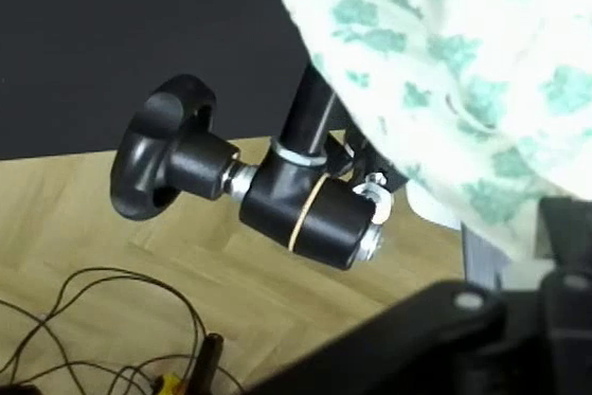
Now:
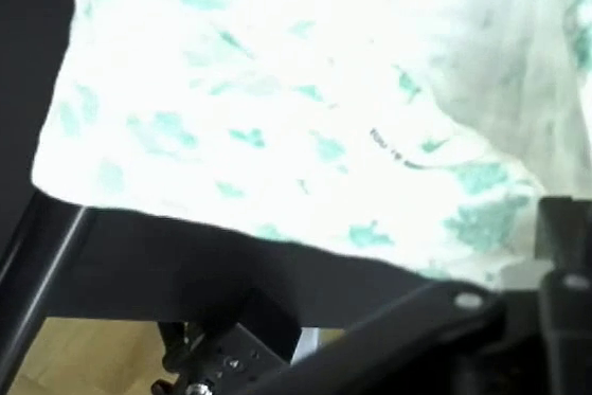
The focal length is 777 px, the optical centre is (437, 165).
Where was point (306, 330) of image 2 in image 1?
hidden
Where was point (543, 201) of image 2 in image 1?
moved
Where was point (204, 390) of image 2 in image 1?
[383, 175]
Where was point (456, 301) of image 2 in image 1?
on the gripper
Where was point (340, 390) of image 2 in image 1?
on the gripper
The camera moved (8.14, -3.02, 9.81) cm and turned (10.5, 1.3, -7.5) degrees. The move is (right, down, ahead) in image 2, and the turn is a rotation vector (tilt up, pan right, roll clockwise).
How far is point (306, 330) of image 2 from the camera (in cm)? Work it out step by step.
Same point in image 1: hidden, so can't triangulate
Depth by eye ~ 50.5 cm
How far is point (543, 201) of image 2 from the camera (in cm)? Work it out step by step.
Same point in image 1: it moved, so can't triangulate
Depth by eye ~ 16.6 cm
